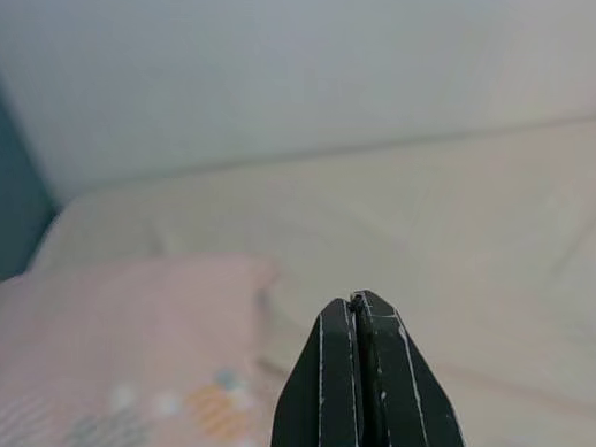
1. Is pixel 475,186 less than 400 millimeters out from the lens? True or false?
false
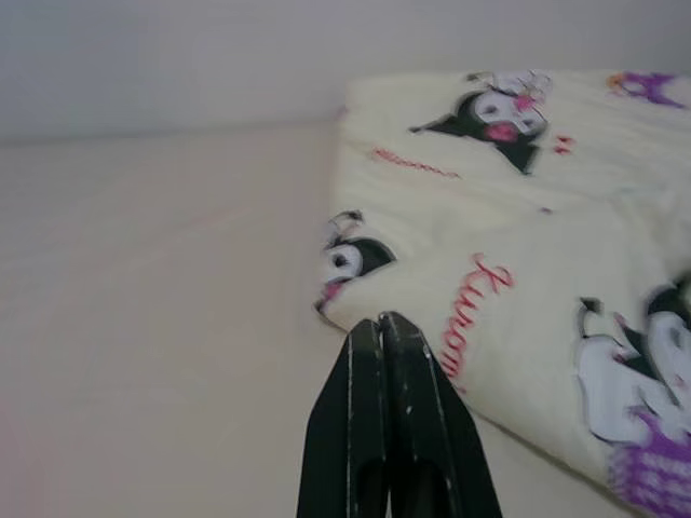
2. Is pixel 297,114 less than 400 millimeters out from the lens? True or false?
false
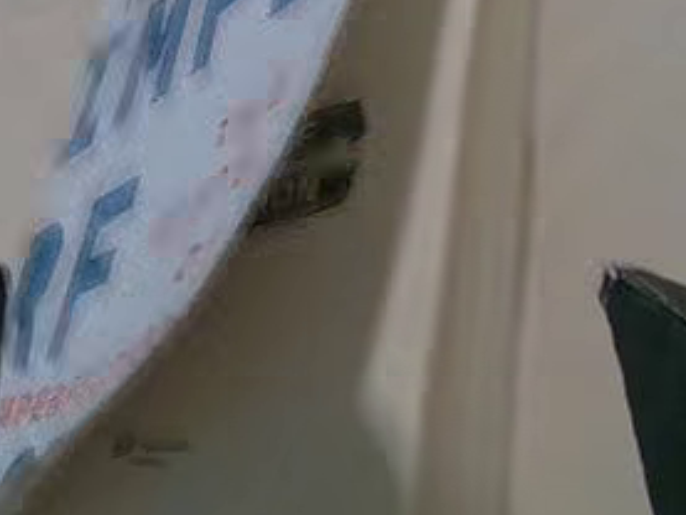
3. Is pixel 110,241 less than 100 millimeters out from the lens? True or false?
false
